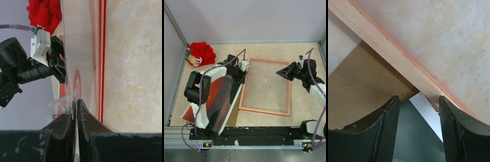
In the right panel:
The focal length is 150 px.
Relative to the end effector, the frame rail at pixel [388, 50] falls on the left.
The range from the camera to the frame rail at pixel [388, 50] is 12.6 cm.
